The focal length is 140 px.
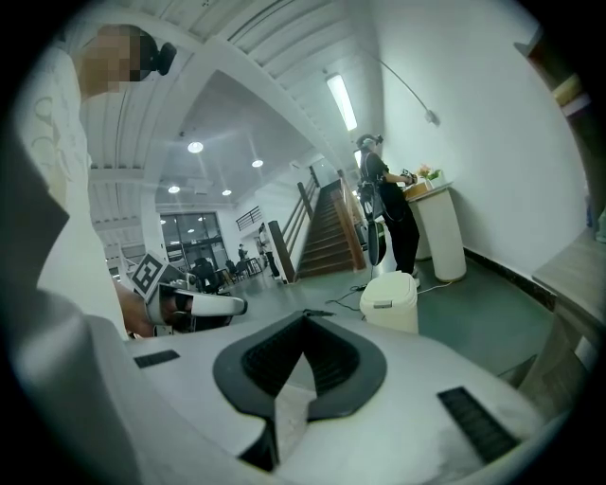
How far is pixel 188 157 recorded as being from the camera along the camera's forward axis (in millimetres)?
4129

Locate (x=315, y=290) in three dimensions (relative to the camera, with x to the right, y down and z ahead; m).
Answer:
(0.211, 0.779, 2.082)

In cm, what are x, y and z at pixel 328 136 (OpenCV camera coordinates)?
(56.8, -222.3, 266.4)

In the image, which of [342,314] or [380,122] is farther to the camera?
[380,122]

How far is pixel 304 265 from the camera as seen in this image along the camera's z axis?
123.59 inches

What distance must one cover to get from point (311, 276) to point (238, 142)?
546.4 cm

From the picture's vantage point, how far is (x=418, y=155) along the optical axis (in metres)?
1.414

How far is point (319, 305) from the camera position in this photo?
1.553 metres

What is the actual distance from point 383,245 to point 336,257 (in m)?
1.532

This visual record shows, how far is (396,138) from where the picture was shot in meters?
1.834

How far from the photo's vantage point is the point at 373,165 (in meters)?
1.117

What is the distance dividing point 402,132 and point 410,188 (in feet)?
3.999

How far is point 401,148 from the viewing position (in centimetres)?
186.0

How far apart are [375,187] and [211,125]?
18.022 feet

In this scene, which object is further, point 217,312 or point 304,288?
point 304,288

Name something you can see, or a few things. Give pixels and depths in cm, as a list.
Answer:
- bin (390, 300): 44.5 cm

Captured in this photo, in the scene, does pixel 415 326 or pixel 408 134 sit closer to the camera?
pixel 415 326

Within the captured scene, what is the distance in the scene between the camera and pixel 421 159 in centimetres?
136.9
